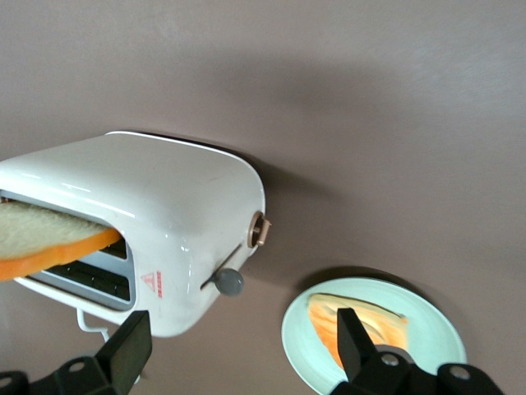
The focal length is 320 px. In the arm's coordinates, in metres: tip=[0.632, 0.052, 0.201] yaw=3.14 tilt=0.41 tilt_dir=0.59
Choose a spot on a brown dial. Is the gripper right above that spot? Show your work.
Brown dial: at (258, 229)
Spot straight below the gripper: (322, 183)
Gap right in the image: about -0.058 m
Gap up in the image: about -0.040 m
Image right, in the arm's axes = (cos(yaw), sin(yaw)) = (cos(3.14), sin(3.14)) = (-1.000, 0.002)
Image up, in the arm's axes = (-sin(yaw), cos(yaw)) = (-0.002, -1.000)
Move = gap right * image right + gap up * image up = -0.058 * (-1.000, 0.002) + (-0.040) * (-0.002, -1.000) = (0.058, 0.040) m
Goal = tip + move = (0.632, 0.052) + (0.058, 0.040) = (0.690, 0.092) m
Length of the move = sqrt(0.058^2 + 0.040^2) = 0.070 m
Lined up (within 0.02 m)? 0.070 >= 0.02, so no
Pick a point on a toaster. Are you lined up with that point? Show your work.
Toaster: at (173, 206)
Spot straight below the gripper: (322, 183)
Gap right in the image: about -0.089 m
Gap up in the image: about 0.017 m, after correcting for the viewing angle (in raw pixels, the point is below the landing spot)
Image right, in the arm's axes = (cos(yaw), sin(yaw)) = (cos(3.14), sin(3.14)) = (-1.000, 0.002)
Image up, in the arm's axes = (-sin(yaw), cos(yaw)) = (-0.002, -1.000)
Move = gap right * image right + gap up * image up = -0.089 * (-1.000, 0.002) + 0.017 * (-0.002, -1.000) = (0.089, -0.017) m
Goal = tip + move = (0.632, 0.052) + (0.089, -0.017) = (0.721, 0.035) m
Length of the move = sqrt(0.089^2 + (-0.017)^2) = 0.091 m
Lined up (within 0.02 m)? 0.091 >= 0.02, so no
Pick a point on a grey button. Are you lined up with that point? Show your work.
Grey button: at (228, 282)
Spot straight below the gripper: (322, 183)
Gap right in the image: about -0.050 m
Gap up in the image: about -0.046 m
Image right, in the arm's axes = (cos(yaw), sin(yaw)) = (cos(3.14), sin(3.14)) = (-1.000, 0.002)
Image up, in the arm's axes = (-sin(yaw), cos(yaw)) = (-0.002, -1.000)
Move = gap right * image right + gap up * image up = -0.050 * (-1.000, 0.002) + (-0.046) * (-0.002, -1.000) = (0.050, 0.046) m
Goal = tip + move = (0.632, 0.052) + (0.050, 0.046) = (0.682, 0.098) m
Length of the move = sqrt(0.050^2 + 0.046^2) = 0.068 m
Lined up (within 0.02 m)? 0.068 >= 0.02, so no
